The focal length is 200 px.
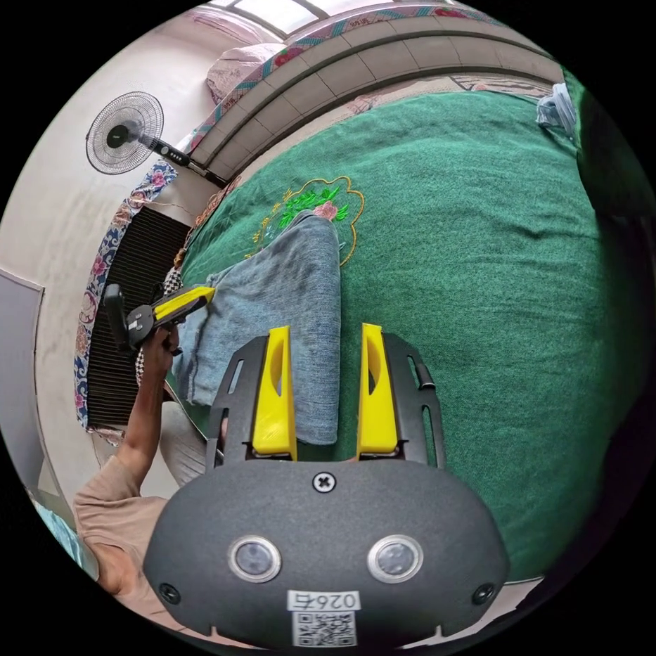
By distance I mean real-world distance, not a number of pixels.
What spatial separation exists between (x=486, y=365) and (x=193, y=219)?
1771 mm

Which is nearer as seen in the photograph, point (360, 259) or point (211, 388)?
point (360, 259)

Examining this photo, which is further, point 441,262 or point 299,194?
point 299,194

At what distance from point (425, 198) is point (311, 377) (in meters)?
0.249

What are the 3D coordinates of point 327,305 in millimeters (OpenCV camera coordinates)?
(-1, -24, 210)

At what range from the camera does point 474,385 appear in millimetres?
136

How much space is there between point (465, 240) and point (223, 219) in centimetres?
78.2

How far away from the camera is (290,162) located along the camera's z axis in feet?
1.354

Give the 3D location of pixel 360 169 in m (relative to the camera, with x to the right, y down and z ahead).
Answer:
(0.054, -0.274, 0.277)

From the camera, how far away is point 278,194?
0.422 meters

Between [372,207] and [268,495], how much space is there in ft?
0.994

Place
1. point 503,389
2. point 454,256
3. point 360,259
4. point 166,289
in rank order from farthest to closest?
point 166,289
point 360,259
point 454,256
point 503,389

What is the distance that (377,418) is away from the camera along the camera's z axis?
0.068 metres

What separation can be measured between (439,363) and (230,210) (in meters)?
0.784

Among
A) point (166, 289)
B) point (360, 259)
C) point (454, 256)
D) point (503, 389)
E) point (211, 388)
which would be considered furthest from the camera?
point (166, 289)

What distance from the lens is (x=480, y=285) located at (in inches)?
5.84

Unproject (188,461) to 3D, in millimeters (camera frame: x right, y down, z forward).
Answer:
(-405, 377, 404)

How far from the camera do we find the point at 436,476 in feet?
0.136

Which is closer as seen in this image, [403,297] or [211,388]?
[403,297]

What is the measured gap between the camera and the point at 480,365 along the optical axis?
137mm

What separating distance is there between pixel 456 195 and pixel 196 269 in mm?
897

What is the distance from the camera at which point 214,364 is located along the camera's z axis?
1.164 ft

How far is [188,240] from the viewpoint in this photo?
3.047 feet
